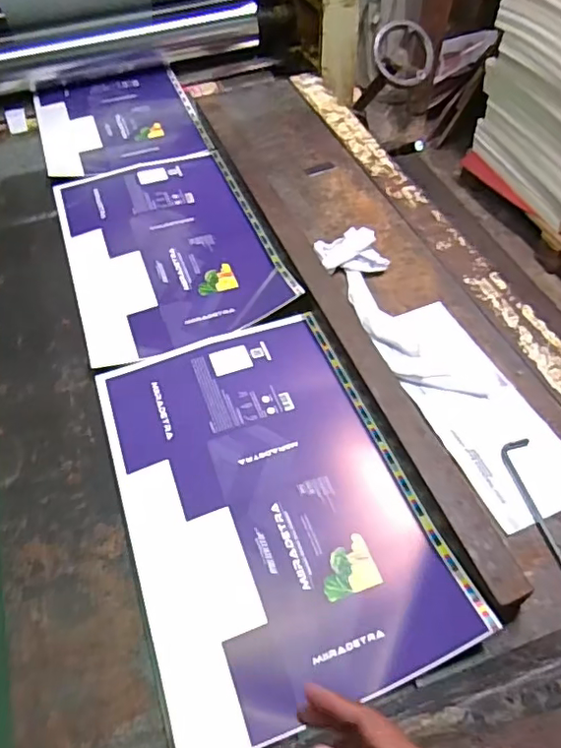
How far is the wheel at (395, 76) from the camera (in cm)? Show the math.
Opposite edges: (403, 20), (403, 88)
Real span ≈ 13.2 cm
Span in the image = 88 − 20 = 68 px
Focal length ≈ 570 px
Depth = focal length × real span ÷ span in the image = 570 × 13.2 ÷ 68 = 110.6 cm
